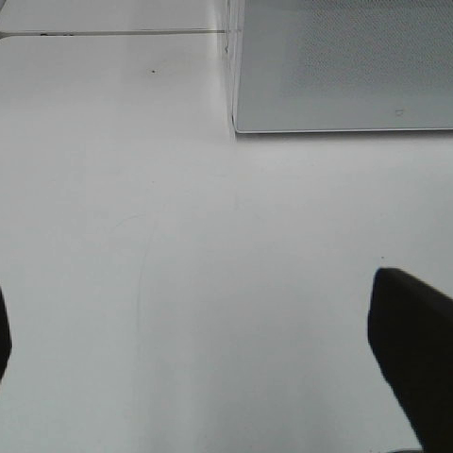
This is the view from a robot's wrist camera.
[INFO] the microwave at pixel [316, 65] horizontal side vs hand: right
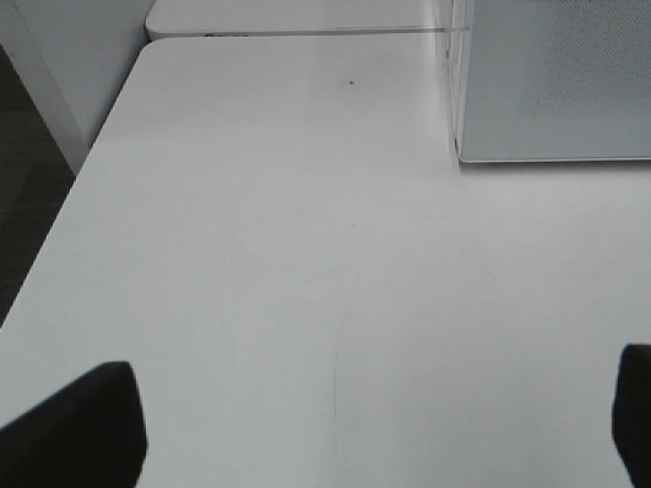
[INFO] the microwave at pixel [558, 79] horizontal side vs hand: right
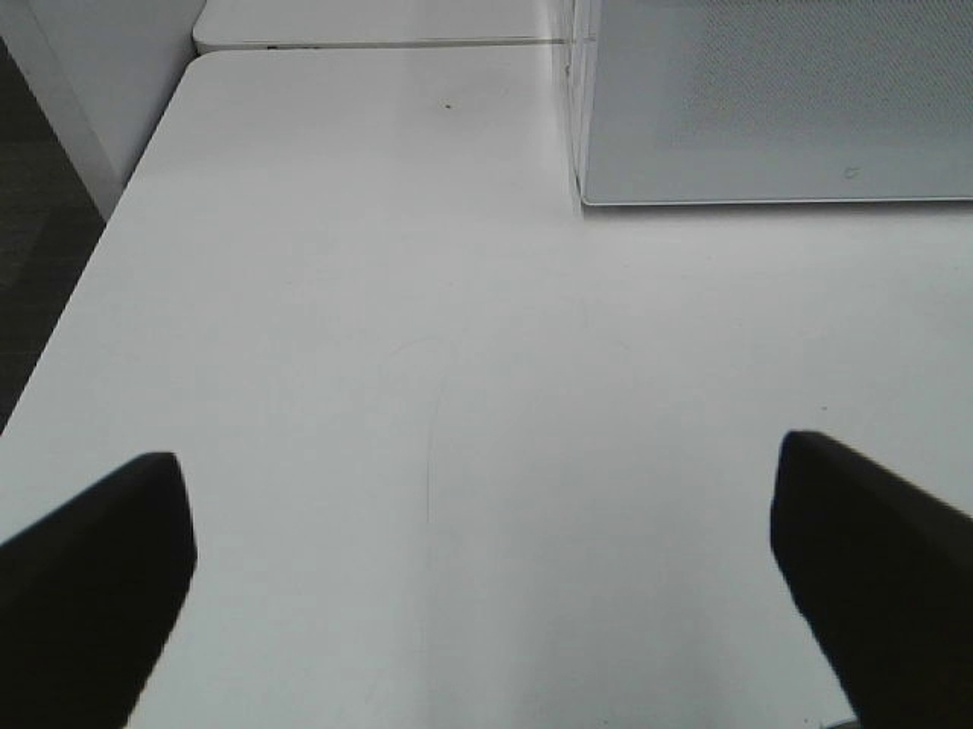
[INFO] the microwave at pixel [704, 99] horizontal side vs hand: right
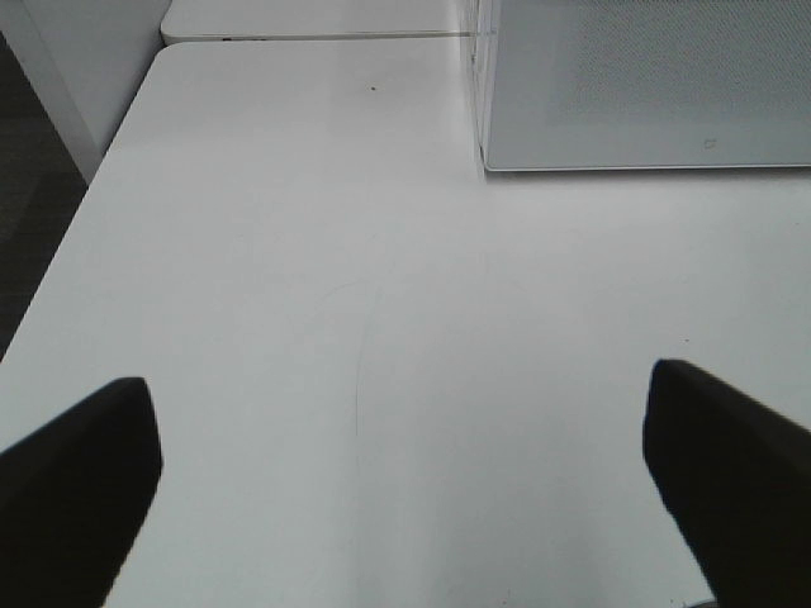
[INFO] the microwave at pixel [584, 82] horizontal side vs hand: right
